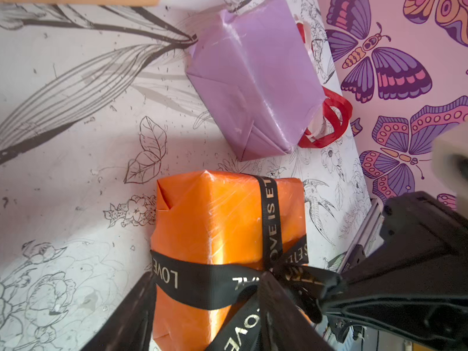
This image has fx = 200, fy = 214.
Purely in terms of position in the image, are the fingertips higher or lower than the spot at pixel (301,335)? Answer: Higher.
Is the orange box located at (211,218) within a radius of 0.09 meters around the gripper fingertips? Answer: Yes.
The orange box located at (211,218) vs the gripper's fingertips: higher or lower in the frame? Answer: Higher.
